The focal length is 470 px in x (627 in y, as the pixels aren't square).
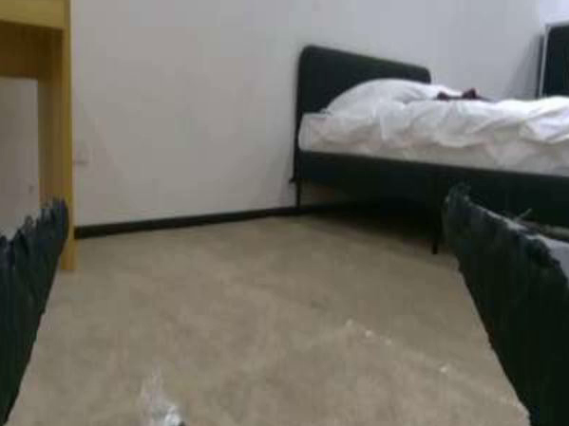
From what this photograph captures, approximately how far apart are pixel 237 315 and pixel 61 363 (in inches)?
21.69

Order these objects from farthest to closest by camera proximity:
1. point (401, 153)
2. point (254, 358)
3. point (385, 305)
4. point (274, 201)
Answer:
point (274, 201) > point (401, 153) > point (385, 305) > point (254, 358)

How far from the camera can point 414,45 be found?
149.55 inches

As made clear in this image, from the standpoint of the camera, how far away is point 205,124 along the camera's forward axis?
8.467 ft

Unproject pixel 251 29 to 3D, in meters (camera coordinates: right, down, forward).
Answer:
(-0.199, -0.806, 2.734)

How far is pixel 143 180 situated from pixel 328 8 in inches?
61.16

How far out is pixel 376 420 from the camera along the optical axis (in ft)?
3.238

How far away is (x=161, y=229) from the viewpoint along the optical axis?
245.6 centimetres

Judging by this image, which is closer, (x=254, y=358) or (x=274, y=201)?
(x=254, y=358)

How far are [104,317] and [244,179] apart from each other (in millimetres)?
1520

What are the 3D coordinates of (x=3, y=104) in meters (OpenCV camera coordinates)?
(-1.236, -0.360, 1.911)

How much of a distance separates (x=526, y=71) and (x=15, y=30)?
15.885ft

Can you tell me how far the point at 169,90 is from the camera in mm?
2419

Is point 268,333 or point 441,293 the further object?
point 441,293

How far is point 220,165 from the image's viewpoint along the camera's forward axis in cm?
266.4

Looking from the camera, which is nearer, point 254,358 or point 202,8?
point 254,358

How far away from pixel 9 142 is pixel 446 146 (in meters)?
1.996

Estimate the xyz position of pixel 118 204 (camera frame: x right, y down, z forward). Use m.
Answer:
(-0.837, -0.033, 2.268)

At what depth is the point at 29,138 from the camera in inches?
78.38

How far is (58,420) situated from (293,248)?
5.005ft

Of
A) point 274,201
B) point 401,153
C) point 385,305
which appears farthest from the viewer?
point 274,201

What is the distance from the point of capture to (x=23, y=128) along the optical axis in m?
1.970

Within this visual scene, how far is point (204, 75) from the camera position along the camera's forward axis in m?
2.552
